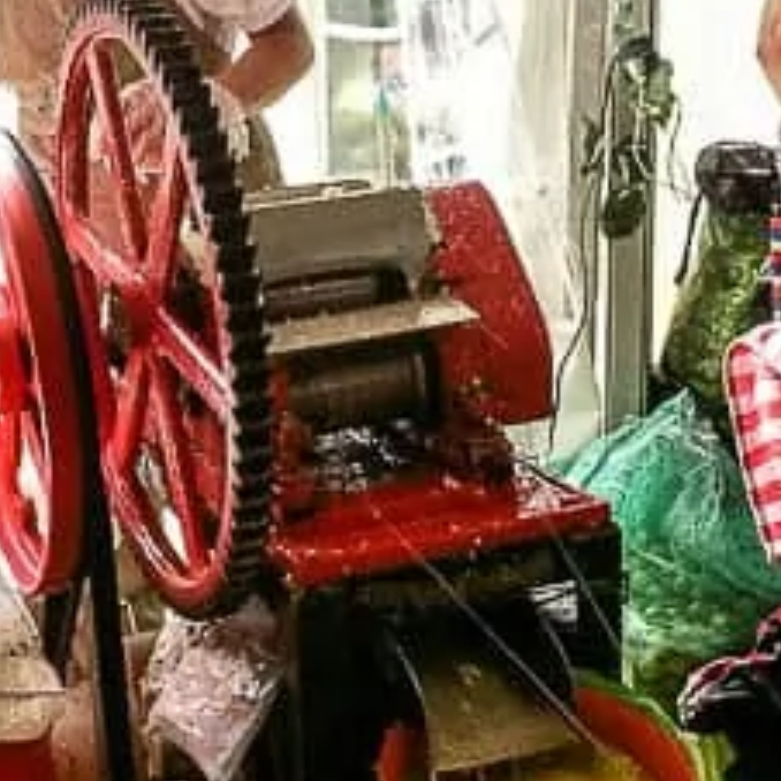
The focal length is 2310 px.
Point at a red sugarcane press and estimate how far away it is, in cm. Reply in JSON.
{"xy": [278, 437], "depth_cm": 203.0}
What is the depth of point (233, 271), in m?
1.783
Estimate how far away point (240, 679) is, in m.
2.169
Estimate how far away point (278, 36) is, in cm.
263.3
